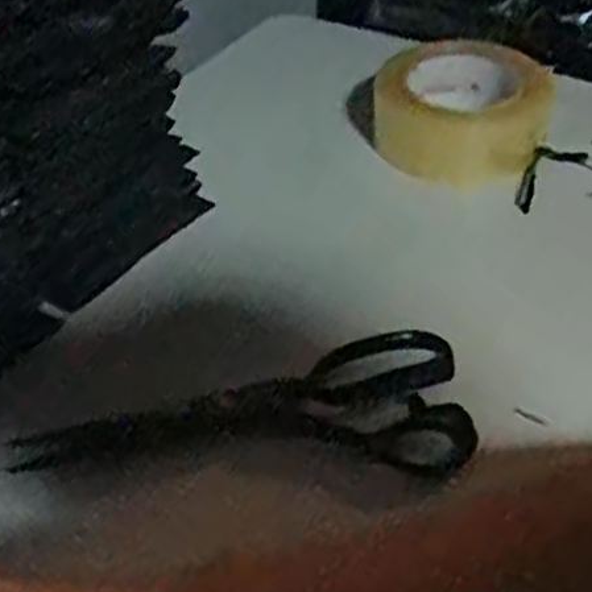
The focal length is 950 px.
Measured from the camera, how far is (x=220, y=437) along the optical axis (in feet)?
1.581

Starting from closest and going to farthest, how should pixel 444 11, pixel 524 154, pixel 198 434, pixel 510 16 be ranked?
pixel 198 434, pixel 524 154, pixel 510 16, pixel 444 11

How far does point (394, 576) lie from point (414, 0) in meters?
0.777

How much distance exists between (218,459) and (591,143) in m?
0.362

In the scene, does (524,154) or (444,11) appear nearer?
(524,154)

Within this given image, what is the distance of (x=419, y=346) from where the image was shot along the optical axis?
1.741 feet

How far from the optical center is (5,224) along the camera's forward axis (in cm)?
49.6

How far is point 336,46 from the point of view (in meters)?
0.779

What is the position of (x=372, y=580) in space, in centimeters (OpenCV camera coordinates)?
(3.6, 13.4, 44.7)

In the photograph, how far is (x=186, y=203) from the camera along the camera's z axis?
2.006 ft

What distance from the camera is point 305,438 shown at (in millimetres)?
481

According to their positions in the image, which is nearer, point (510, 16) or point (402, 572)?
point (402, 572)

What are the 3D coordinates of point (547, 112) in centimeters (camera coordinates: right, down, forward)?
(17.0, -12.4, 65.2)

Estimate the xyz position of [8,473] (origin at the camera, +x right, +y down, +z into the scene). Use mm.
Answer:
(-144, 89, 467)

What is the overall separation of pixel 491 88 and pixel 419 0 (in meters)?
0.375

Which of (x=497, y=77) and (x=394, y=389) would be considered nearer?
(x=394, y=389)

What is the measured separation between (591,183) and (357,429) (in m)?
0.278

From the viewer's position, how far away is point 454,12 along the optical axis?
101.8cm

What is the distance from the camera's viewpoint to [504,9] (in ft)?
3.042

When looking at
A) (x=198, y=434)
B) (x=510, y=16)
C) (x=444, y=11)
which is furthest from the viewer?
(x=444, y=11)

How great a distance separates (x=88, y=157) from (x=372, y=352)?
19.5cm

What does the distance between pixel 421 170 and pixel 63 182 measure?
0.914ft

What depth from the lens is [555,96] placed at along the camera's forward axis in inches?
25.44
